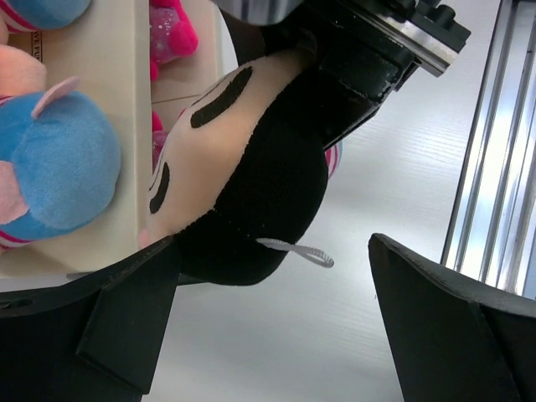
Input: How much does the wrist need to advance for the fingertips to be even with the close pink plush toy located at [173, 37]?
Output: 0.348 m
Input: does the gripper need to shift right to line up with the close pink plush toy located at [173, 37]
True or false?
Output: false
